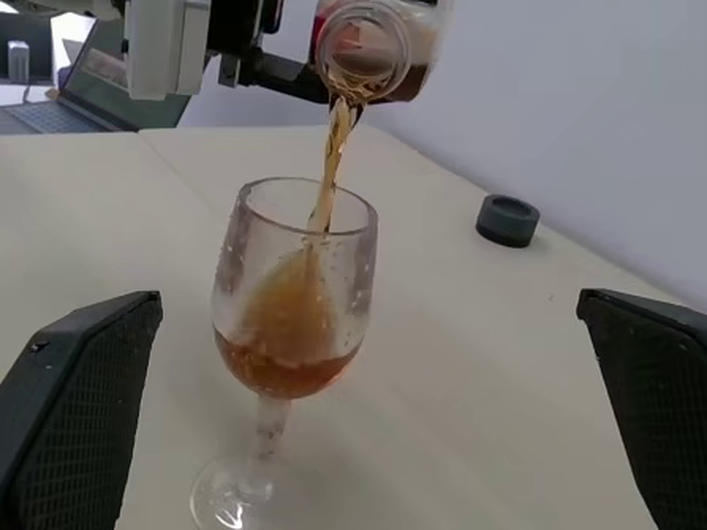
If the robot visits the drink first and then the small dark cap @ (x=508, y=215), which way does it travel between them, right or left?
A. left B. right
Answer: B. right
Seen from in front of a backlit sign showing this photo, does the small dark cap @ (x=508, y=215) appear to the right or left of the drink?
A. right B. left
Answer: A. right
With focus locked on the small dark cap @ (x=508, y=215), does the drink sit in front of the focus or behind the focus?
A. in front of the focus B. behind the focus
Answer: A. in front of the focus
